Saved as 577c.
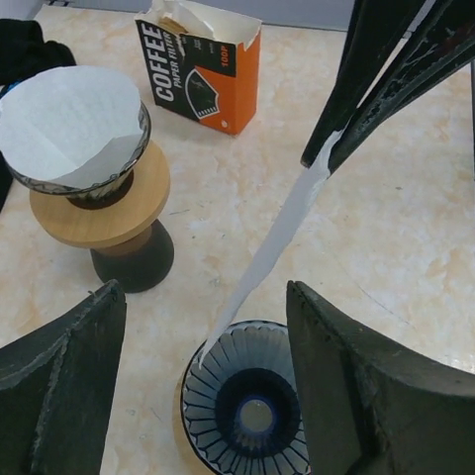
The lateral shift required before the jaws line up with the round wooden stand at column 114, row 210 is 7.3 cm to the left.
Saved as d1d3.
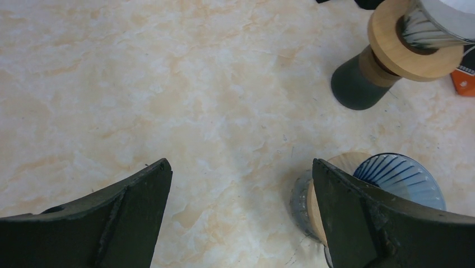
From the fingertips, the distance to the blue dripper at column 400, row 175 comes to 18.8 cm.
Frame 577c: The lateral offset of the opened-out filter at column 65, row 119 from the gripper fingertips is 10.8 cm to the left.
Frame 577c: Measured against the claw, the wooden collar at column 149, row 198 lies left.
